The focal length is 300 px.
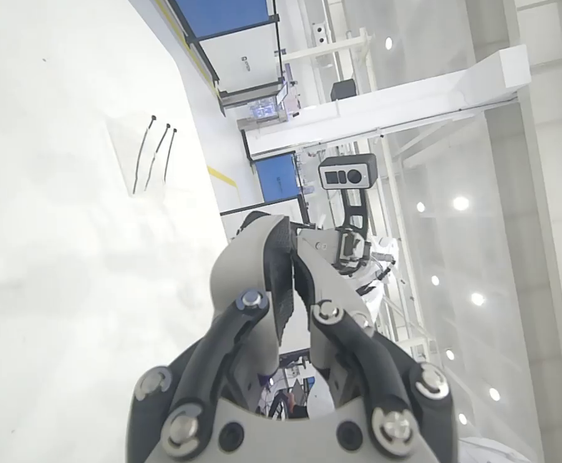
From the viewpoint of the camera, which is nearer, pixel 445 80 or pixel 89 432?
pixel 89 432

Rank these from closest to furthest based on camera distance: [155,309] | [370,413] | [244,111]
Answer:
[370,413]
[155,309]
[244,111]

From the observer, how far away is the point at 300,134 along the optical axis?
3.627 m

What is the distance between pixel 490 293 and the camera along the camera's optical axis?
3.471 metres

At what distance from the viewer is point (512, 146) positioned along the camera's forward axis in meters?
2.937

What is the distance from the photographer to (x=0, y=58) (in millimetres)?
212

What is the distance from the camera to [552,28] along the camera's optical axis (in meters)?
2.347

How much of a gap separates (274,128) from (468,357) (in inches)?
170.57

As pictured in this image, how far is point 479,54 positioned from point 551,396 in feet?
12.695

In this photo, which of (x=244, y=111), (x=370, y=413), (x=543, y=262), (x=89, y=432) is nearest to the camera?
(x=370, y=413)

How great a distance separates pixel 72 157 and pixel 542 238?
12.679 feet

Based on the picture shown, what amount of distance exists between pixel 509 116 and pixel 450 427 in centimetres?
394.3

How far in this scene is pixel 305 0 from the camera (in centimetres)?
403.7

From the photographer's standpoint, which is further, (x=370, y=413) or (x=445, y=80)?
(x=445, y=80)

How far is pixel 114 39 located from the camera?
39.1cm

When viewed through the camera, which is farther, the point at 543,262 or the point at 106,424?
the point at 543,262

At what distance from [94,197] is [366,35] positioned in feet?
16.646

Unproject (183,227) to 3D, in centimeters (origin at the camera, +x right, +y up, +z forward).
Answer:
(-16.3, 0.7, 47.4)

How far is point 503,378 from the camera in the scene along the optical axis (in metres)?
3.474

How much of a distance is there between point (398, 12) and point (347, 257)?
4.865 meters

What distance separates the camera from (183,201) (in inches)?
19.73

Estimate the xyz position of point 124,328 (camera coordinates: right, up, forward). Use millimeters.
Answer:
(-150, -93, 272)

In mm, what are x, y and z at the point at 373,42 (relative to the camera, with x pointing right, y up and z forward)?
(1427, 2896, 4297)
